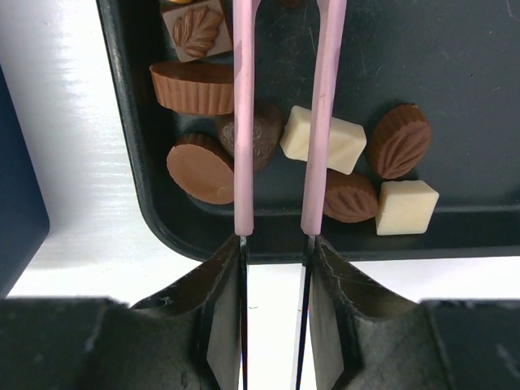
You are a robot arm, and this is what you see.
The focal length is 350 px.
> Is the chocolate at <400, 138> too wide for gripper fingers that max out at 20mm? True or false?
true
> To reach the chocolate at <400, 138>, does the dark tray at <508, 68> need to go left or right, judging by the image?
left
> Does the chocolate at <400, 138> need to move down or up in the image so that it reaches the dark tray at <508, 68>?
up
